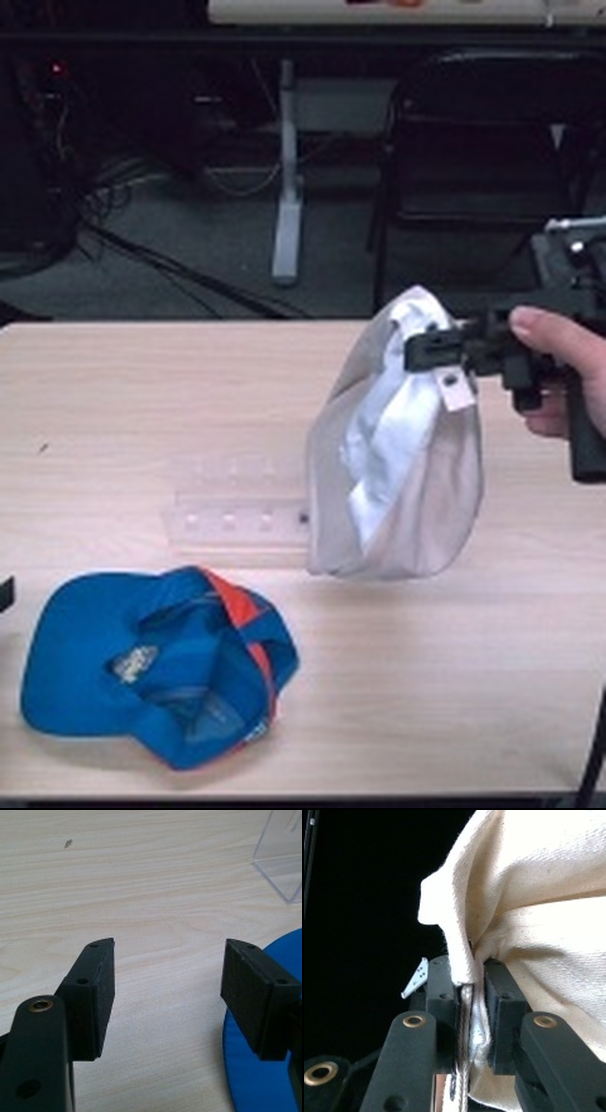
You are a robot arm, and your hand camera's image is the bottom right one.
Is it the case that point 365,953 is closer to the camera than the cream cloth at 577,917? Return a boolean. False
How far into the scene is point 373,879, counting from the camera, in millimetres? Its depth is about 1157mm.
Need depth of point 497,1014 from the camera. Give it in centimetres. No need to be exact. It's 8cm away.
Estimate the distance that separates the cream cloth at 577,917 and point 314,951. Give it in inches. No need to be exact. Estimated: 45in.
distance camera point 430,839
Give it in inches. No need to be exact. I'd estimate 49in.
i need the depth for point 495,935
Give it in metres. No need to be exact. That's 0.13m.
